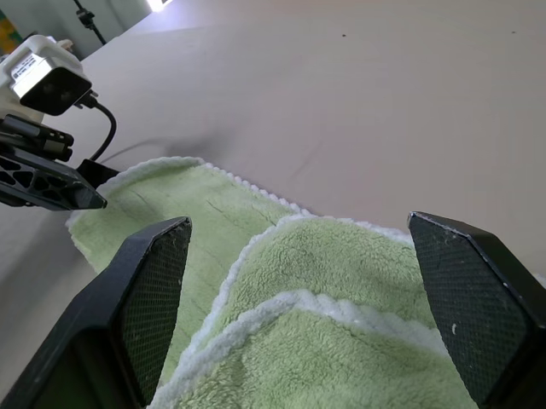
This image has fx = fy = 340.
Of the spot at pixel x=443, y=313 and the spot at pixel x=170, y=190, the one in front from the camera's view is the spot at pixel x=443, y=313.
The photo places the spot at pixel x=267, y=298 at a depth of 14.3 cm.
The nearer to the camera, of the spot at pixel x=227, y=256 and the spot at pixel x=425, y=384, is the spot at pixel x=425, y=384.
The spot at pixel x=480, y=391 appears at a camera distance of 6.7 cm.
